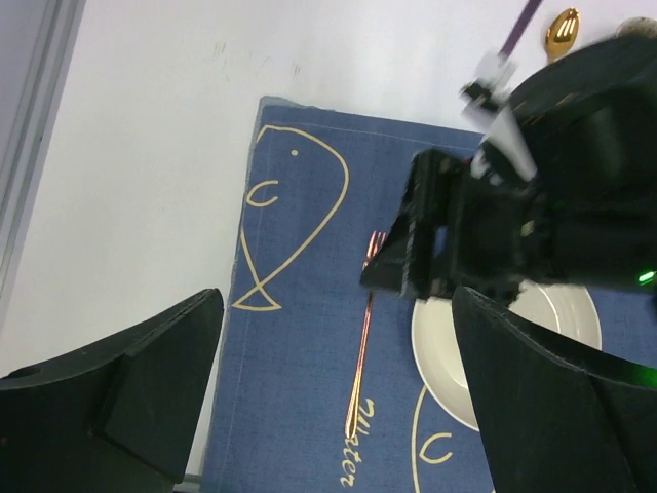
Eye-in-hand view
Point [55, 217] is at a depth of 42.6 cm.
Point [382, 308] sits 42.5 cm from the camera.
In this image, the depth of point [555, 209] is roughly 20.8 cm.
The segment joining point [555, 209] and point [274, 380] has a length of 30.9 cm.
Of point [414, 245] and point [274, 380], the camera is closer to point [414, 245].
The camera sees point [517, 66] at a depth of 47.9 cm.
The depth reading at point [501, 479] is 10.6 cm.
